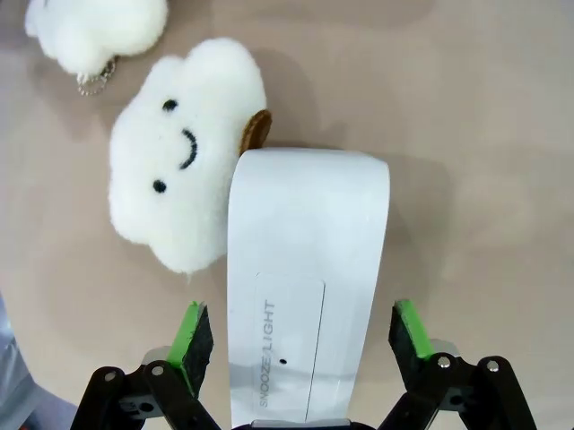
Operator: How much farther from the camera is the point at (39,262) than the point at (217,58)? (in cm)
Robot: about 7.5 cm
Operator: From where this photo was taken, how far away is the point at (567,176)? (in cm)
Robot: about 14.5 cm
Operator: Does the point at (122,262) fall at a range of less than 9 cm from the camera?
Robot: no
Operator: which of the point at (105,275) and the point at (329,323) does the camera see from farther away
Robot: the point at (105,275)
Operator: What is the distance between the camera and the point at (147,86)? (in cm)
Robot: about 12.1 cm
